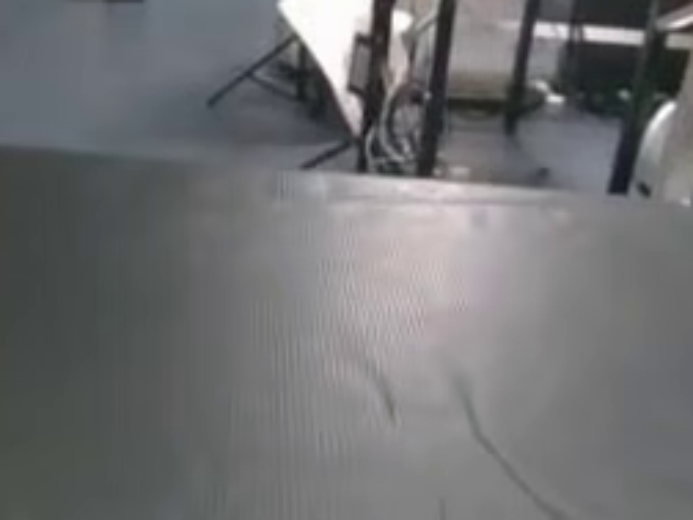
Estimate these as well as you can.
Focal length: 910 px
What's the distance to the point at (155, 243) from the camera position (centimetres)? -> 40.7 cm.
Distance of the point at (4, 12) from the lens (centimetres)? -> 447.7 cm.
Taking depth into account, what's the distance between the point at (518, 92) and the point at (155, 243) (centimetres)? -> 310.9 cm.
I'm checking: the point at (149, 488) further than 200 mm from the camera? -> Yes.
